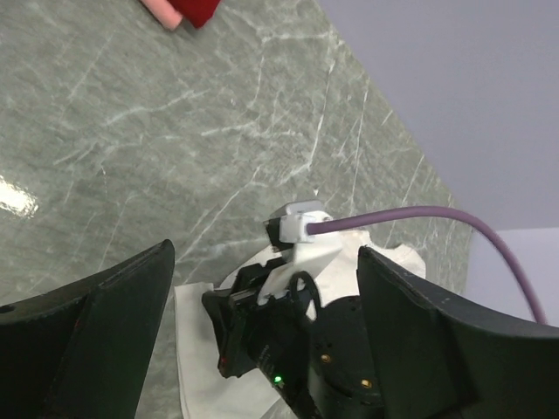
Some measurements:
farther object (point (x=261, y=189) | point (x=521, y=332)): point (x=261, y=189)
true distance point (x=37, y=142) to point (x=507, y=87): 676mm
depth at point (x=196, y=278): 363mm
point (x=106, y=345) distance from viewpoint: 93mm
point (x=37, y=142) camera depth: 277mm
depth to point (x=75, y=35): 304mm
camera-to-point (x=507, y=87) distance: 575mm
